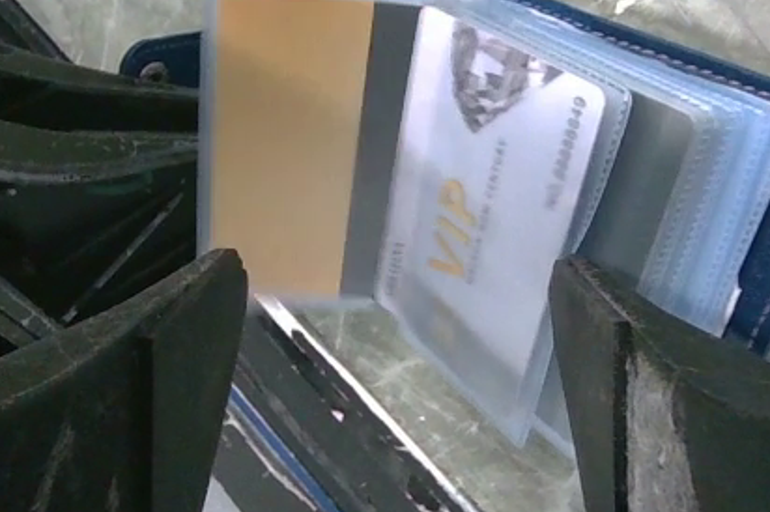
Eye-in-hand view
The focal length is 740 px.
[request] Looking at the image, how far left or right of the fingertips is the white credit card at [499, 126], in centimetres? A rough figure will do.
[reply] 2 cm to the right, roughly.
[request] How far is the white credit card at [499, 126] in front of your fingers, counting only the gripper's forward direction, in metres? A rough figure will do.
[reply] Approximately 0.02 m.
